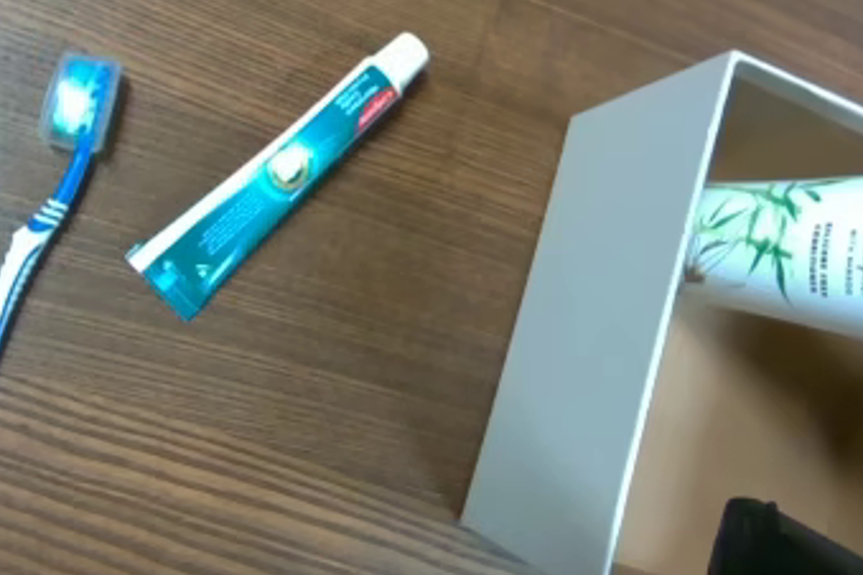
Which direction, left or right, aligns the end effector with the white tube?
Right.
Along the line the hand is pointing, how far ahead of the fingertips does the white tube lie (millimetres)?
152 millimeters.
